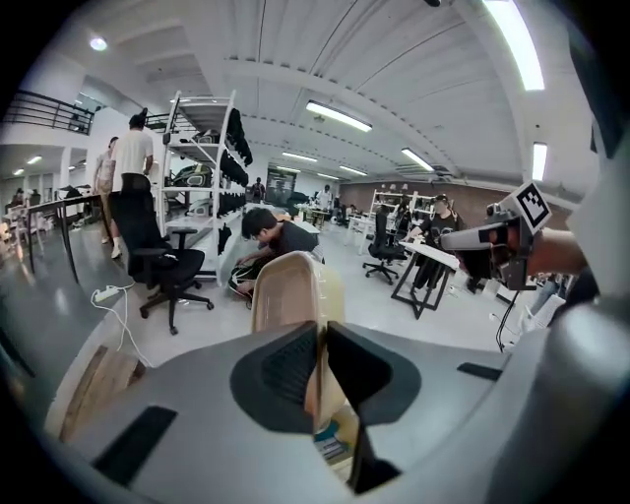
Depth check: which is nearer the camera, the spot at 389,120 or the spot at 399,316? Reply in plain English.
Answer: The closer one is the spot at 399,316.
Of the two, the spot at 404,325 and the spot at 209,308, which one is farther back? Reply in plain English.
Answer: My answer is the spot at 404,325.
Is the spot at 364,314 less than 0.82 meters from the camera? Reply YES or NO.
Answer: NO
From this vantage point, how far off is the spot at 254,266 (m)? Reply in plain English.
Answer: Depth: 1.46 meters.
